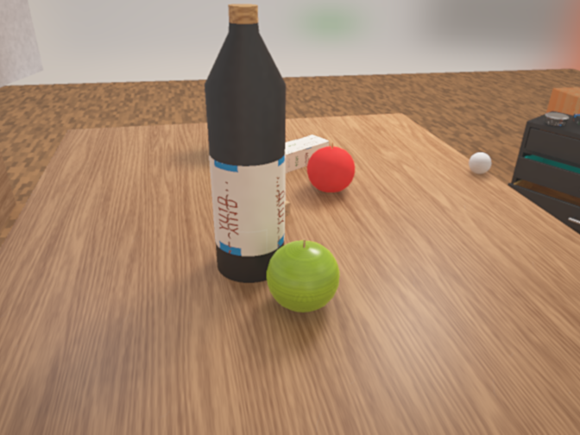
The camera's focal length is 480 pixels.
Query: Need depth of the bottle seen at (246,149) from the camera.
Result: The camera is 0.507 m from the bottle seen at (246,149).
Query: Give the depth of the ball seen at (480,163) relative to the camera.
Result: Estimated at 0.878 m.
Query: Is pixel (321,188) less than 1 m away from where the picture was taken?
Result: Yes.
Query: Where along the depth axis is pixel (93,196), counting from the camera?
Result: Estimated at 0.795 m.
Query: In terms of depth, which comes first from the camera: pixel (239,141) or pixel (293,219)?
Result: Pixel (239,141) is nearer.
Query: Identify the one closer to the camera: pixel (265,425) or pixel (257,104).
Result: Pixel (265,425).
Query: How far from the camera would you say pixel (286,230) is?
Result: Around 0.704 m.
